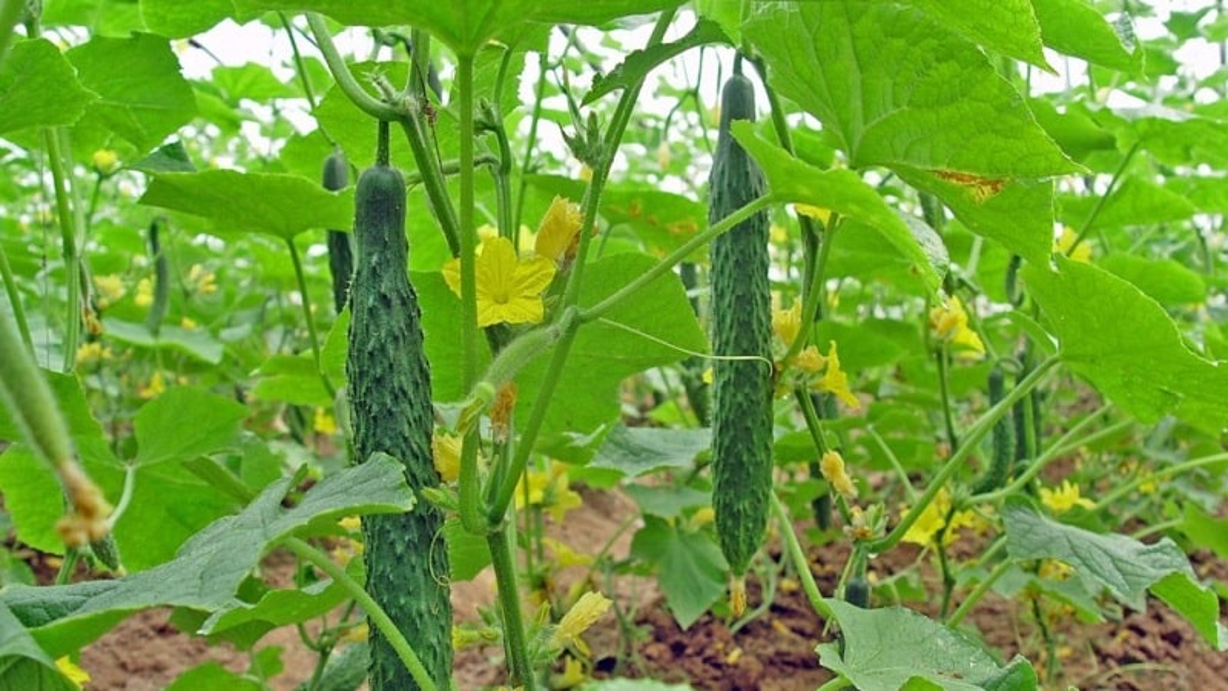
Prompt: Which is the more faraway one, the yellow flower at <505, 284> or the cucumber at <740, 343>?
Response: The cucumber is the farther one.

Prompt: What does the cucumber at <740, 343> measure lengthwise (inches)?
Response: around 12.6 inches

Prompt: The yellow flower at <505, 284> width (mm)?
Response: About 53 millimetres, judging by the image.

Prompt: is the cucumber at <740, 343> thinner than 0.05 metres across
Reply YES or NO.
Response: YES

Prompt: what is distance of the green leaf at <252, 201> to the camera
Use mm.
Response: It's about 1172 millimetres away.

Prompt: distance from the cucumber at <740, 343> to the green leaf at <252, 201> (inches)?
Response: Approximately 14.5 inches.

